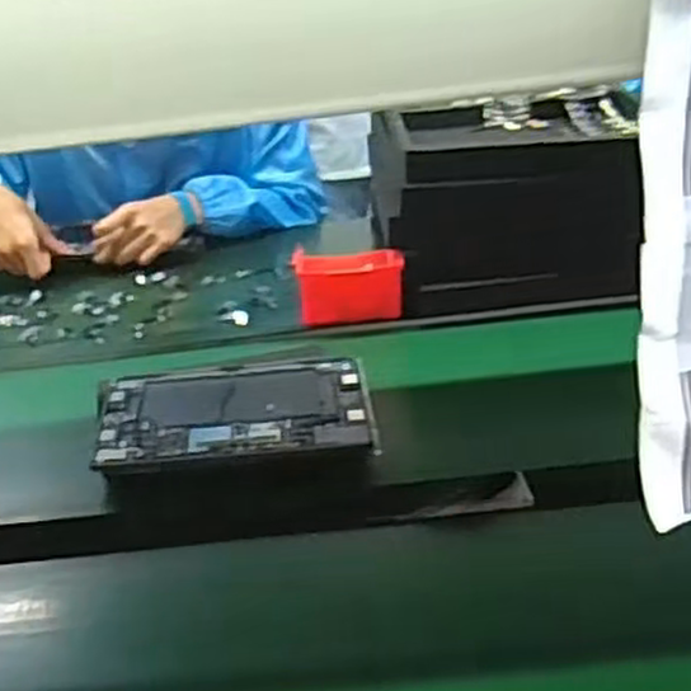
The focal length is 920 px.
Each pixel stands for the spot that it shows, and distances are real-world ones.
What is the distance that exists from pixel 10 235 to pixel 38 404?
11.61 inches

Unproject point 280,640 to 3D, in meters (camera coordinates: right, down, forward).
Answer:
(-0.051, 0.230, 0.703)

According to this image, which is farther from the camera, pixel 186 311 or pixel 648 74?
pixel 186 311

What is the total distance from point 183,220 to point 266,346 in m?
0.363

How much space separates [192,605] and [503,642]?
0.239 m

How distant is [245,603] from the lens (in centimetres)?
71.7

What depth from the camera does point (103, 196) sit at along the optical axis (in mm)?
1455

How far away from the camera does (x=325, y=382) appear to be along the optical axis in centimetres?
92.4

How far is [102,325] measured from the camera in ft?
3.696

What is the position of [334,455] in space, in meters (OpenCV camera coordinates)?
(-0.011, 0.100, 0.836)

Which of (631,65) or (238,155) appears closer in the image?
(631,65)

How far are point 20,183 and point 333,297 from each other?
0.634 meters

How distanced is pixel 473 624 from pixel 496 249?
0.436 meters

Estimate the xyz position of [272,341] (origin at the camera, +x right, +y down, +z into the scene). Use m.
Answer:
(-0.085, -0.005, 1.060)

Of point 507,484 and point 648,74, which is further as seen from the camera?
point 507,484

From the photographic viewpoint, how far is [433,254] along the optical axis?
3.383 feet

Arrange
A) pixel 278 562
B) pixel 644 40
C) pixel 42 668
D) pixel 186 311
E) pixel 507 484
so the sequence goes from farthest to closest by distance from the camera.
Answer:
pixel 186 311 > pixel 507 484 > pixel 278 562 > pixel 42 668 > pixel 644 40

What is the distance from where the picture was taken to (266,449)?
2.744ft

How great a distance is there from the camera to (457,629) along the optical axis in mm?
698

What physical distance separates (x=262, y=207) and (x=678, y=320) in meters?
1.056

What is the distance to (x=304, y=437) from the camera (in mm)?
841

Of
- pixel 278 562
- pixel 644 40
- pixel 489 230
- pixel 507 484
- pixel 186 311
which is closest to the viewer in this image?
pixel 644 40

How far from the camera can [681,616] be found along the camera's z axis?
751mm
